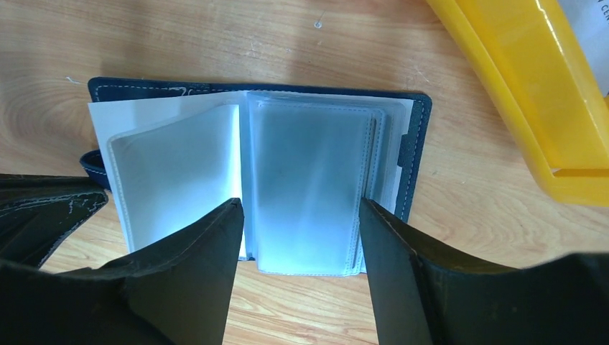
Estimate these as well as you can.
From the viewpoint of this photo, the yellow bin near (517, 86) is 4 inches away.
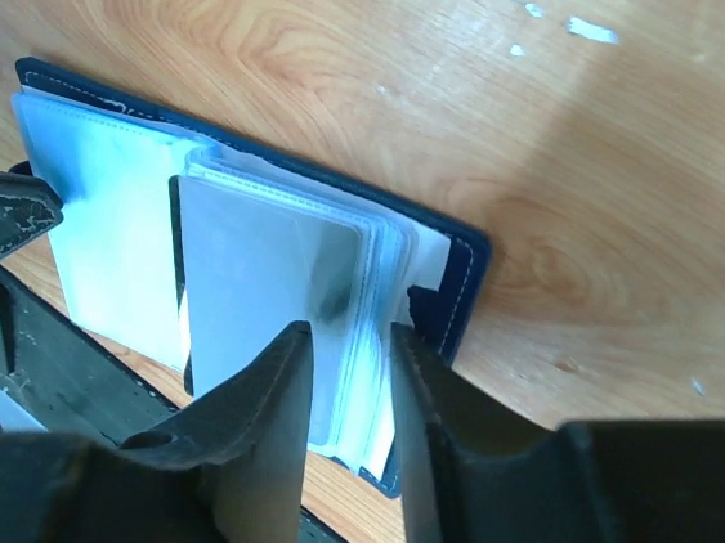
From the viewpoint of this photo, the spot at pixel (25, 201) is 7 inches away.
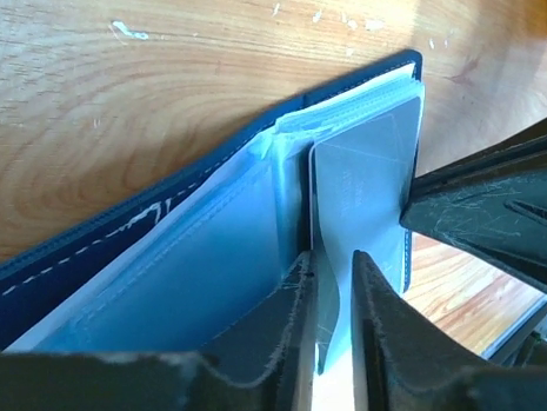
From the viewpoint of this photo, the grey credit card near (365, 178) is 6 inches away.
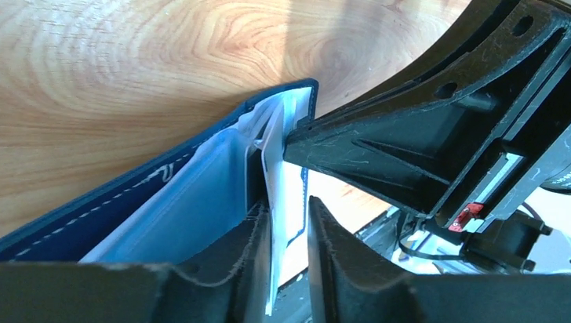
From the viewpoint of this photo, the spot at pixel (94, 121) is 4 inches away.
